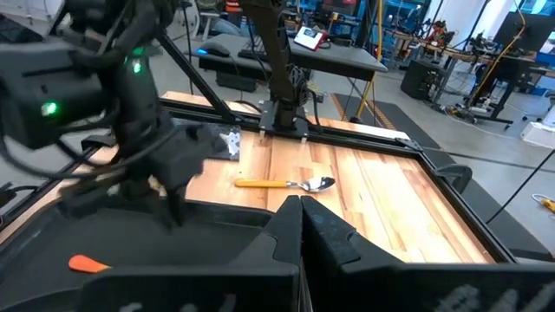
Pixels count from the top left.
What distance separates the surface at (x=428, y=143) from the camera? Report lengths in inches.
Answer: 120in
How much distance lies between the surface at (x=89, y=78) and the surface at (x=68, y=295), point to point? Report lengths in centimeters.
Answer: 22cm
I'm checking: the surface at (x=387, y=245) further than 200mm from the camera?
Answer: yes
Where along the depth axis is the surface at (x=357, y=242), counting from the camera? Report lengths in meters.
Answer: 0.07m
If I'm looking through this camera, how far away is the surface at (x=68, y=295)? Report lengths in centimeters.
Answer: 29cm
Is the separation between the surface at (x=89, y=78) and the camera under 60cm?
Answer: yes
